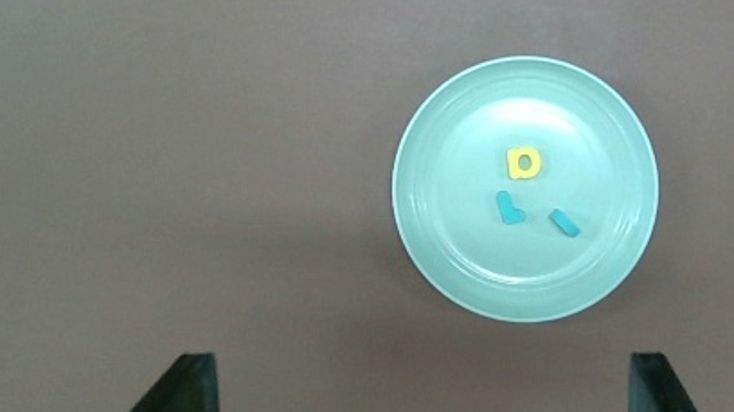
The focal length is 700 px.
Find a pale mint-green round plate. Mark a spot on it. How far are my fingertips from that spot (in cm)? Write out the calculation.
Where the fingertips would meet: pixel (426, 368), depth ≈ 16.4 cm
Pale mint-green round plate: pixel (506, 268), depth ≈ 53.6 cm
Ahead = object depth - fingertip depth = 53.6 - 16.4 = 37.2 cm
Right of the fingertips ≈ 3.8 cm
Down from the fingertips ≈ 6.4 cm
Straight-line distance = √(ahead² + right² + down²) = √(37.2² + 3.8² + 6.4²) = 37.9 cm
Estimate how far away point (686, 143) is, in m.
0.542
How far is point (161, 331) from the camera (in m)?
0.548
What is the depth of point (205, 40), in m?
0.550
